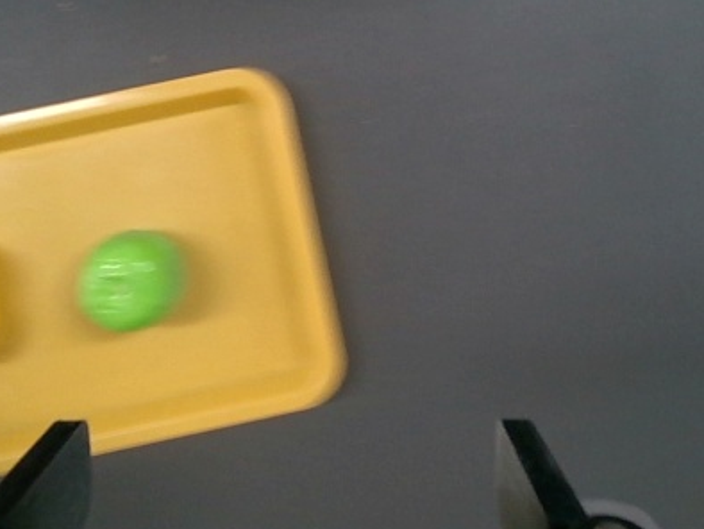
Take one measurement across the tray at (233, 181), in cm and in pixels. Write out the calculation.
Physical size ≈ 26.3 cm
Edges: (56, 106), (130, 446)
Apparent size = √((130 − 56)² + (446 − 106)²) = 348 px
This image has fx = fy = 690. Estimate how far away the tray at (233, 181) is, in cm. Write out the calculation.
Distance = focal length × physical size / apparent size = 690 × 26.3 / 348 = 52.1 cm
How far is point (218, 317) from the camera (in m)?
0.542
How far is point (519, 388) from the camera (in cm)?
56.4
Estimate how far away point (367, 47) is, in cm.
53.9
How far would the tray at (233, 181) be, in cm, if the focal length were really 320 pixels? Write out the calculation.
Distance = focal length × physical size / apparent size = 320 × 26.3 / 348 = 24.2 cm
